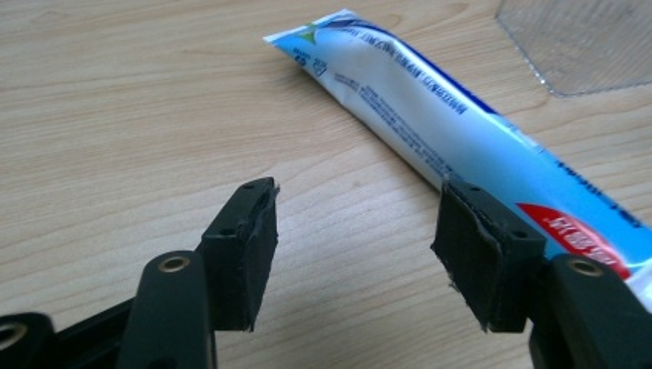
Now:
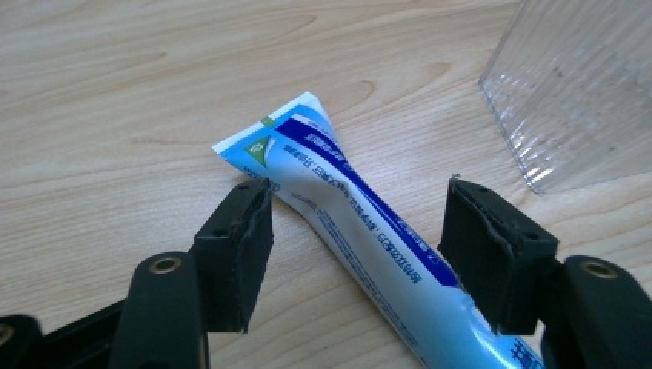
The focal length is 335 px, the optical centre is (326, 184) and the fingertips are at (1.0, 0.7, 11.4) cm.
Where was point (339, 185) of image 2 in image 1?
[385, 46]
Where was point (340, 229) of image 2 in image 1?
[384, 98]
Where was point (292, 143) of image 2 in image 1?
[337, 28]
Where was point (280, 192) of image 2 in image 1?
[324, 78]
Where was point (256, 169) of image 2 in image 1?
[305, 49]
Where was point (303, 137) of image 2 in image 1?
[347, 24]
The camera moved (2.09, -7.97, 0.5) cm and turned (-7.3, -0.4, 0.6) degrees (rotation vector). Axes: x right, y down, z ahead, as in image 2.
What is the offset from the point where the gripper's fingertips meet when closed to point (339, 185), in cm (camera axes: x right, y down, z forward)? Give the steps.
In image 1: (385, 46)
Lens distortion: small
Corrected for the turn = (385, 46) rotated by (7.3, 0.4, -0.6) degrees = (390, -8)
Disparity in y = -8 − 185 = -193 px
Pixels from centre = -8 − 184 = -192 px
Depth = (focal length × move down − pixels from centre × move ahead) / disparity = (335 × (-7.97) − (-192) × 0.5) / (-193) = (-2669.95 − (-96)) / (-193) = -2573.95 / (-193) = 13.3 cm
Right of the camera = (x − centre x) × depth / focal length = (339 − 326) × 13.3 / 335 = 0.5 cm
Down from the camera = (y − centre y) × depth / focal length = (185 − 184) × 13.3 / 335 = 0.0 cm
Offset = (right, down, depth) − fingertips = (0.5, 0.0, 13.3) − (1.0, 0.7, 11.4) = (-0.5, -0.7, 1.9) cm
Between the fingers? no
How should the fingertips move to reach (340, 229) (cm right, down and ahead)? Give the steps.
In image 1: (384, 98)
Lens distortion: small
Corrected for the turn = (384, 98) rotated by (7.3, 0.4, -0.6) degrees = (388, 50)
Disparity in y = 50 − 229 = -179 px
Pixels from centre = 50 − 184 = -134 px
Depth = (focal length × move down − pixels from centre × move ahead) / disparity = (335 × (-7.97) − (-134) × 0.5) / (-179) = (-2669.95 − (-67)) / (-179) = -2602.95 / (-179) = 14.5 cm
Right of the camera = (x − centre x) × depth / focal length = (340 − 326) × 14.5 / 335 = 0.6 cm
Down from the camera = (y − centre y) × depth / focal length = (229 − 184) × 14.5 / 335 = 1.9 cm
Offset = (right, down, depth) − fingertips = (0.6, 1.9, 14.5) − (1.0, 0.7, 11.4) = (-0.4, 1.2, 3.1) cm
Between the fingers? no
